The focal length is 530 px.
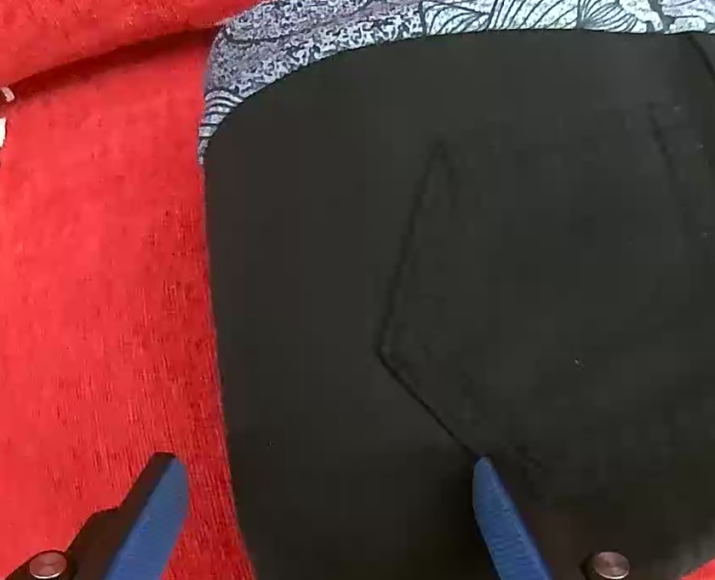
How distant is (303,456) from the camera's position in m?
0.106

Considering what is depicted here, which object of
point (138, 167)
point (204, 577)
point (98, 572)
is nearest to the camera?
point (98, 572)

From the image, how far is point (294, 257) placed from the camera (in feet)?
0.399

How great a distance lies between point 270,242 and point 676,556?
0.119m

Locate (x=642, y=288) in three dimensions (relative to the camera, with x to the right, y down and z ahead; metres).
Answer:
(0.069, -0.001, 0.114)

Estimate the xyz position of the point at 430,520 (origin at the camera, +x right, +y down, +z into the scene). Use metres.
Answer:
(0.015, 0.046, 0.098)

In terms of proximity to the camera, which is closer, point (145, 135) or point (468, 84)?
point (468, 84)

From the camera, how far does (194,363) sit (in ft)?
0.578

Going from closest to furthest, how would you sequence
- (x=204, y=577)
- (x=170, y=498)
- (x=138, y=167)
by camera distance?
1. (x=170, y=498)
2. (x=204, y=577)
3. (x=138, y=167)

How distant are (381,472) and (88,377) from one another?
12.7 cm

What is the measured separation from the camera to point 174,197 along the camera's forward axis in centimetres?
20.4

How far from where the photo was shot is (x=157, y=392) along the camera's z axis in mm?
172

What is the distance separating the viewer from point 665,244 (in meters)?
0.118

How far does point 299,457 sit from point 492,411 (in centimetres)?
4.2

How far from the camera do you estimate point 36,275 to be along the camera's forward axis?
0.194 meters

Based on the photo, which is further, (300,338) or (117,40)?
(117,40)

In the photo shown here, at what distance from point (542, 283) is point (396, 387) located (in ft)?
0.136

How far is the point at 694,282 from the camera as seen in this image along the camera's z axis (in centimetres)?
11.4

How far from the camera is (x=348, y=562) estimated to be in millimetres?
96

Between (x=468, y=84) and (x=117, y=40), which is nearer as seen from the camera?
(x=468, y=84)

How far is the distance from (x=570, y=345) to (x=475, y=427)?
29 mm

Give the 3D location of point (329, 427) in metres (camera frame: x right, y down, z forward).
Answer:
(-0.006, 0.029, 0.108)

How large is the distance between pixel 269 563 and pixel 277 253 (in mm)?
71
